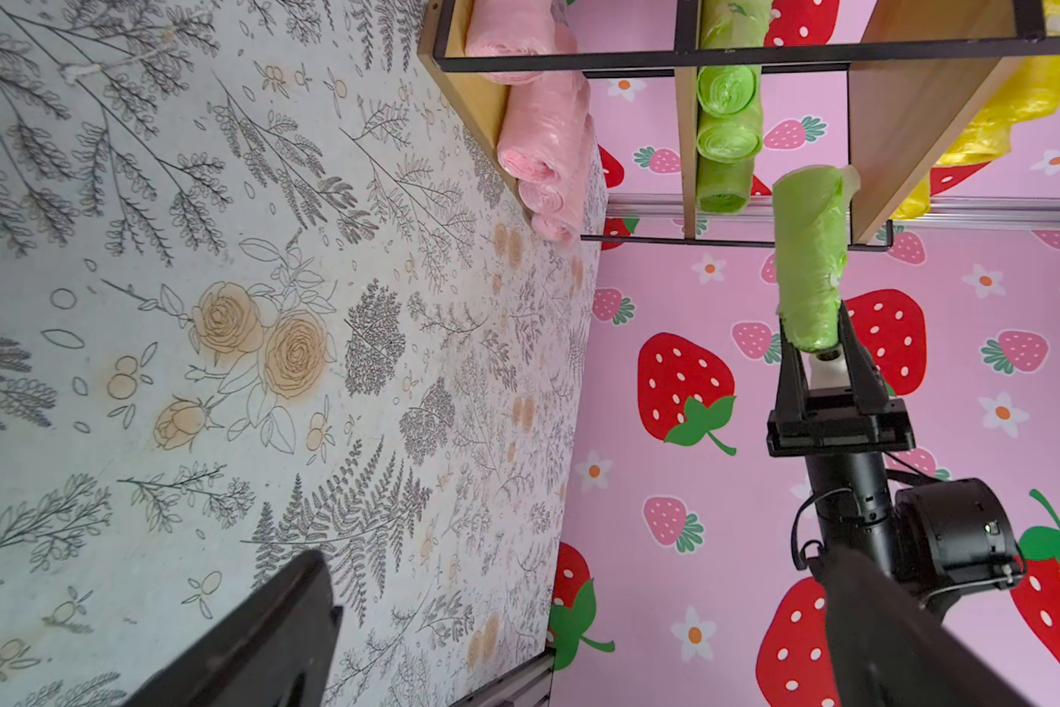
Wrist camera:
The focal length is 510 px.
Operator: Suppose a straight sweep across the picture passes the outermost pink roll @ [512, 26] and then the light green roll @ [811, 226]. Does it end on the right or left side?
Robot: right
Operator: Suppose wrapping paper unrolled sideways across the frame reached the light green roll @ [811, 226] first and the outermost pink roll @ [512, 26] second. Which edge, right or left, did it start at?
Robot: right
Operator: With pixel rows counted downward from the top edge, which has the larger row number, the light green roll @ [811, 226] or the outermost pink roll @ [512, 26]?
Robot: the light green roll
